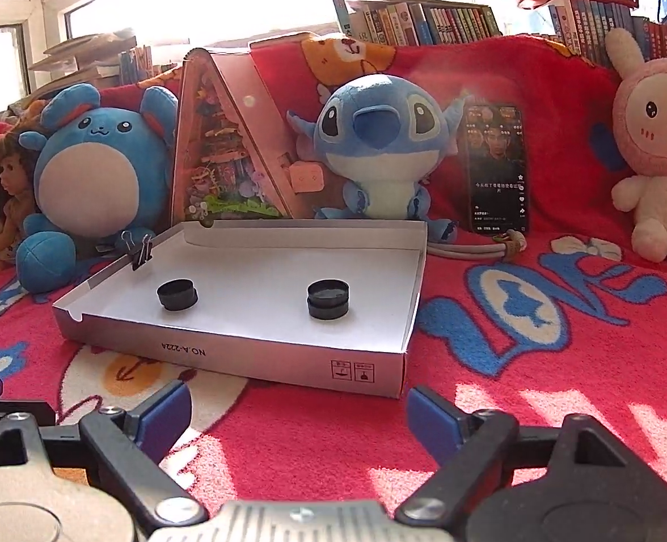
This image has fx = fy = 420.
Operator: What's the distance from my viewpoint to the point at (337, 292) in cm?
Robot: 34.0
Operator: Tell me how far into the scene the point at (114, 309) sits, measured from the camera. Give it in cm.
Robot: 36.8
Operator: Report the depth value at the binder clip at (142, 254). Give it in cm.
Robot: 42.5
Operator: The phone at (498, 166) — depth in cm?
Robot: 47.8
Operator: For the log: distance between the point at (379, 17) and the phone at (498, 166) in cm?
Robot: 27.2
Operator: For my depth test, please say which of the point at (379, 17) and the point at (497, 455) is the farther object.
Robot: point at (379, 17)
